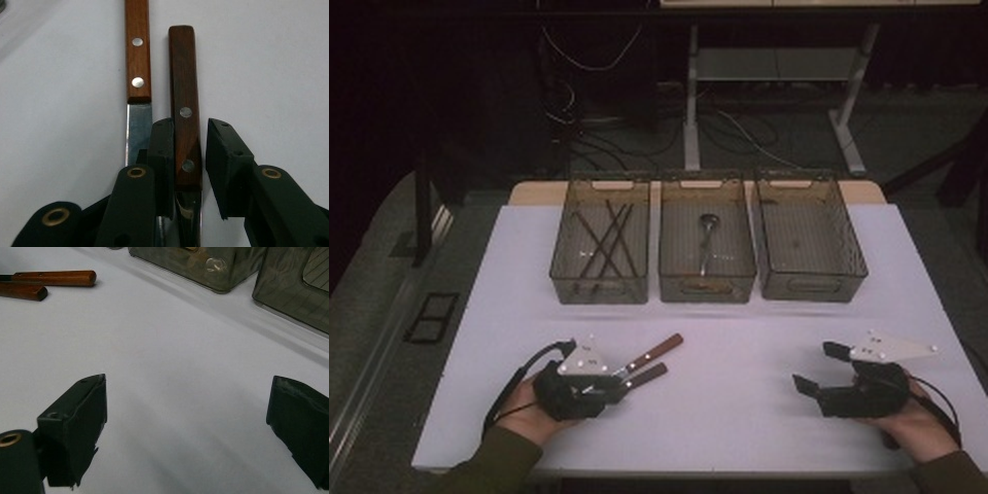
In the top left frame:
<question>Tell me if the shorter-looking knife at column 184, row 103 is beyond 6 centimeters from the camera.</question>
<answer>Yep</answer>
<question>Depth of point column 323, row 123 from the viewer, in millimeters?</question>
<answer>117 millimeters</answer>
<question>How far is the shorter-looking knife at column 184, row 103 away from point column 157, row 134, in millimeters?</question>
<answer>21 millimeters</answer>
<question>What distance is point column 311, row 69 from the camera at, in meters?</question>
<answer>0.132 meters</answer>
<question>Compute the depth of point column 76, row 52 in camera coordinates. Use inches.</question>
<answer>5.5 inches</answer>
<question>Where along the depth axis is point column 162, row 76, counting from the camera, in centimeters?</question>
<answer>13.0 centimeters</answer>
